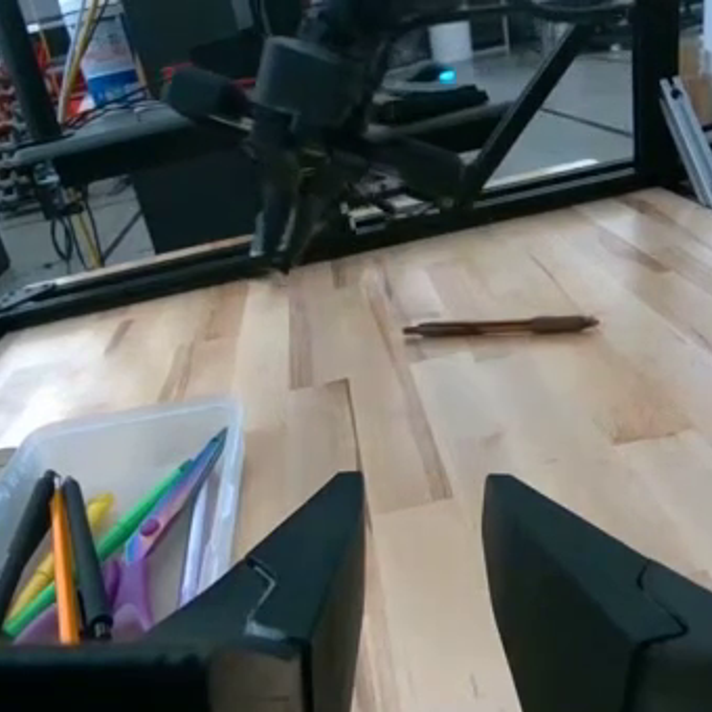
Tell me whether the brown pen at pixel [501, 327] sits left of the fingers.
No.
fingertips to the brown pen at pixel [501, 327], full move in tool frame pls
Right 9.2 cm; down 7.8 cm; forward 39.2 cm.
